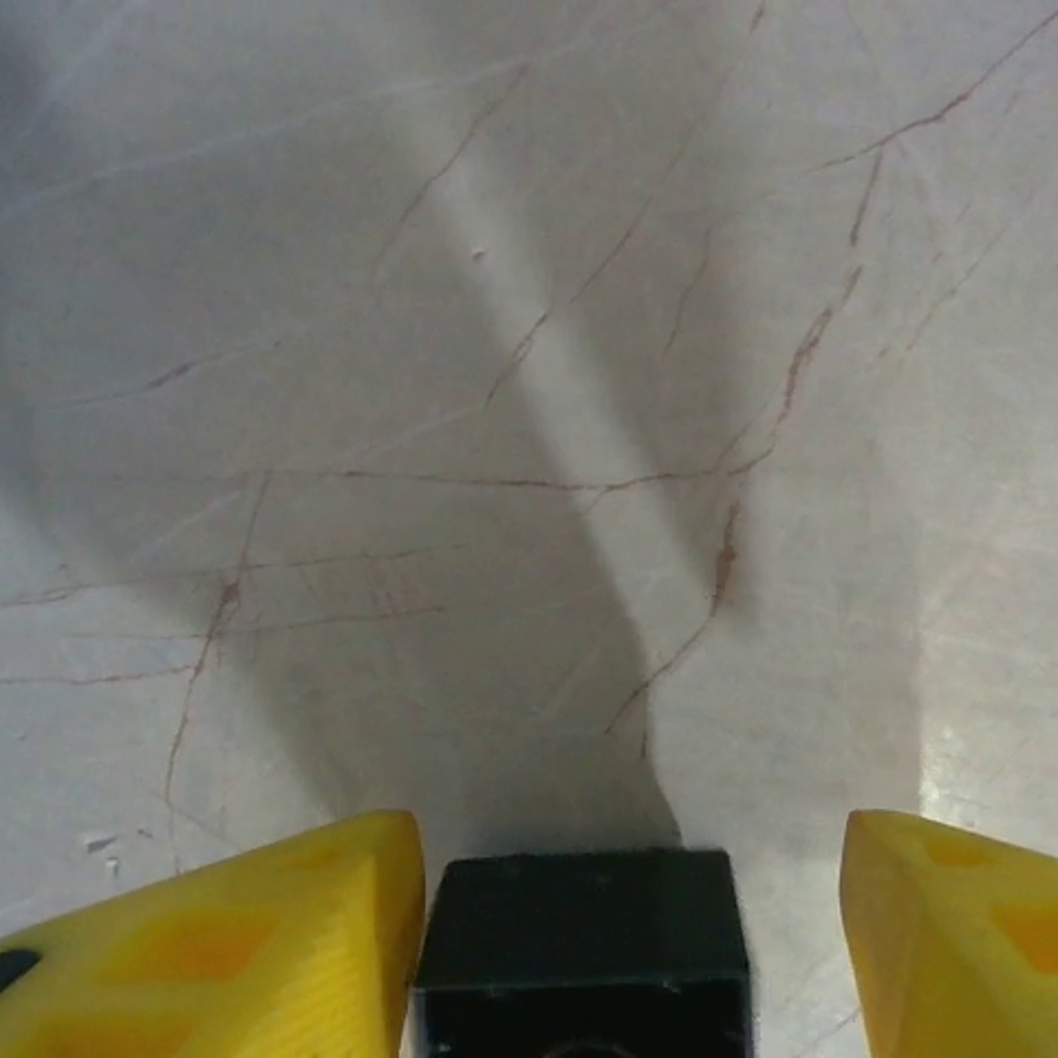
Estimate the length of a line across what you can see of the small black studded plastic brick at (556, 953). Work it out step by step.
Actual size ≈ 3.0 cm
Endpoints: (424, 953), (746, 953)
Apparent size = 746 - 424 = 322 px
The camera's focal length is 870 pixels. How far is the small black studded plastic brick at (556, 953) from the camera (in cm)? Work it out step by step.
Depth = focal length * actual size / apparent size = 870 * 3.0 / 322 = 8.1 cm
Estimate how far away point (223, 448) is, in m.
0.090
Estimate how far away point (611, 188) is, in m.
0.086
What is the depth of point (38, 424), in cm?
8.8
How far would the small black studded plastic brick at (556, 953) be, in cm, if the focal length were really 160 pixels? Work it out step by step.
Depth = focal length * actual size / apparent size = 160 * 3.0 / 322 = 1.5 cm
